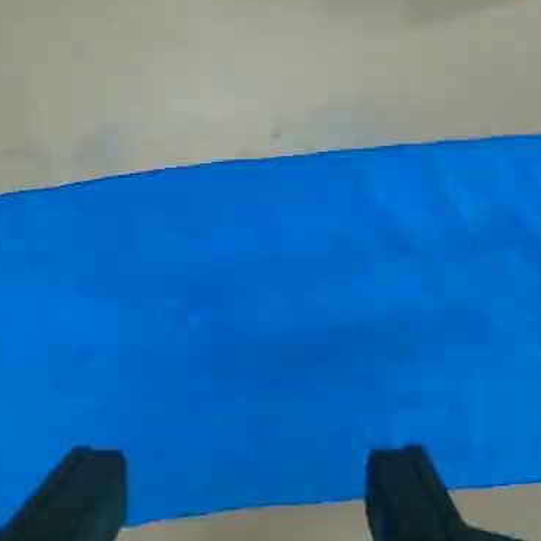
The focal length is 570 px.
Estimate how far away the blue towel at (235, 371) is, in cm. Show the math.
Real size ≈ 34.0 cm
Edges: (215, 163), (249, 505)
Size in pixels = √((249 - 215)² + (505 - 163)²) = 344 px
Distance = focal length × real size / size in pixels = 570 × 34.0 / 344 = 56.3 cm
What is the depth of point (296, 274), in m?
0.53
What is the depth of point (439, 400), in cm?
55.0
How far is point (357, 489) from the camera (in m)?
0.57
